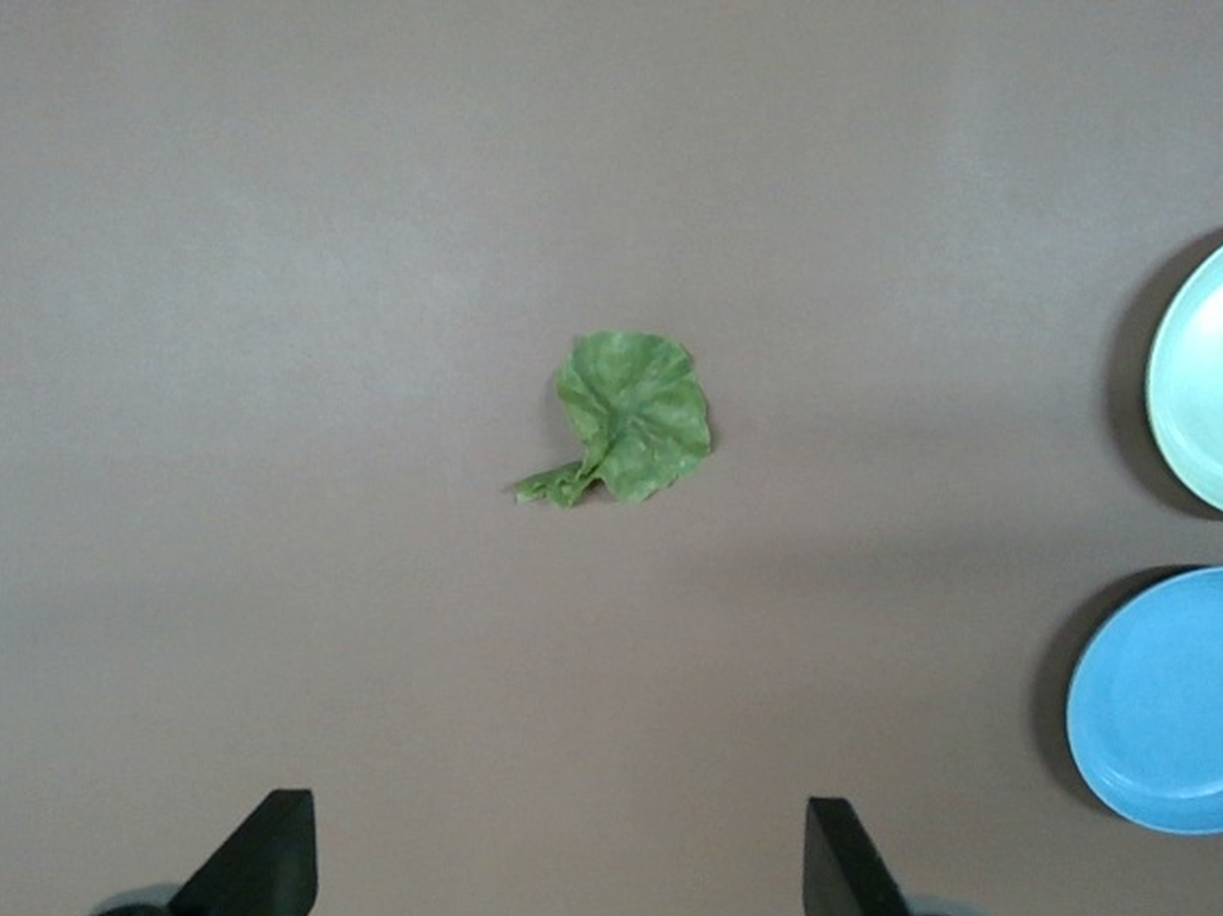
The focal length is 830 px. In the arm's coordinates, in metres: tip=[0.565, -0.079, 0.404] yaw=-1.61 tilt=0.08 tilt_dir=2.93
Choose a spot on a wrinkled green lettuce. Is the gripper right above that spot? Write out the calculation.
Wrinkled green lettuce: pixel (629, 387)
Going straight down, the gripper lands at: (606, 518)
Offset right in the image ≈ 0.017 m
Offset up in the image ≈ 0.088 m
Image right, in the arm's axes = (cos(yaw), sin(yaw)) = (cos(-1.61), sin(-1.61)) = (-0.039, -0.999)
Image up, in the arm's axes = (-sin(yaw), cos(yaw)) = (0.999, -0.039)
Move = offset right × image right + offset up × image up = 0.017 × (-0.039, -0.999) + 0.088 × (0.999, -0.039) = (0.087, -0.020) m
Target = tip + move = (0.565, -0.079) + (0.087, -0.020) = (0.652, -0.099) m
Distance to move = √(0.087² + (-0.020)²) = 0.089 m
Lined up (within 0.02 m)? 0.089 ≥ 0.02, so no
